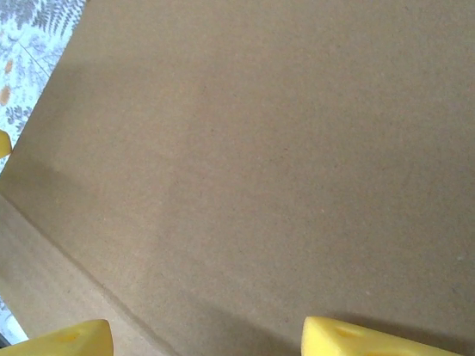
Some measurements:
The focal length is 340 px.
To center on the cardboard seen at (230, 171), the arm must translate right.
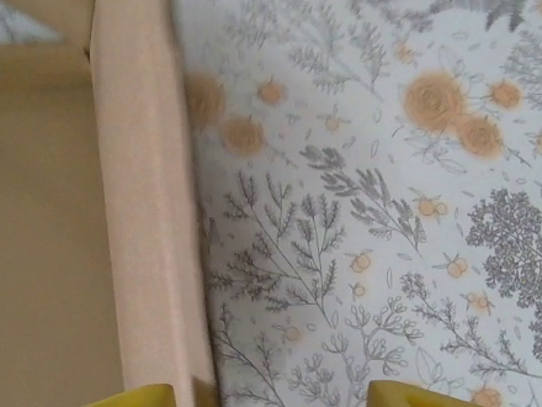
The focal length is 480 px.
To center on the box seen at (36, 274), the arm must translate left.
